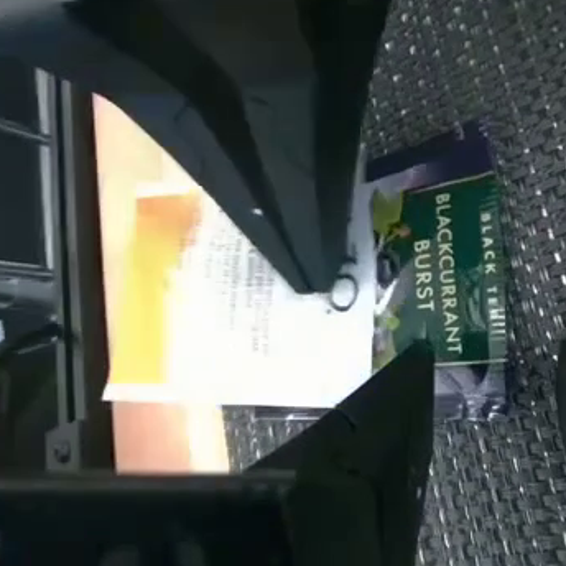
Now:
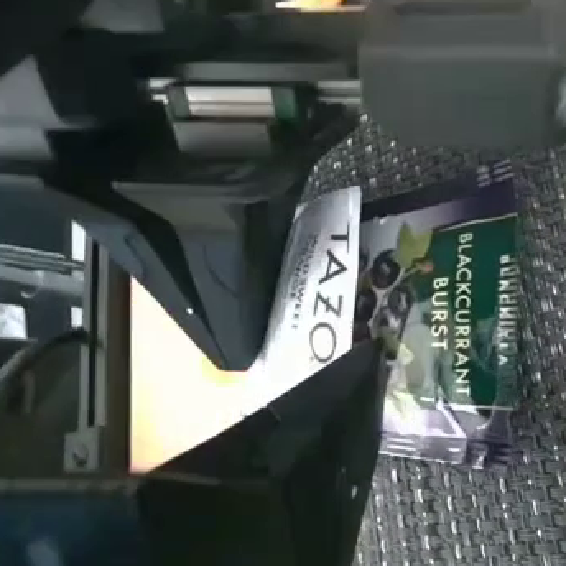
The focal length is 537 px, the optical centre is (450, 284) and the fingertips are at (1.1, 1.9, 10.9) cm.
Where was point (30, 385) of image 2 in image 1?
[5, 383]
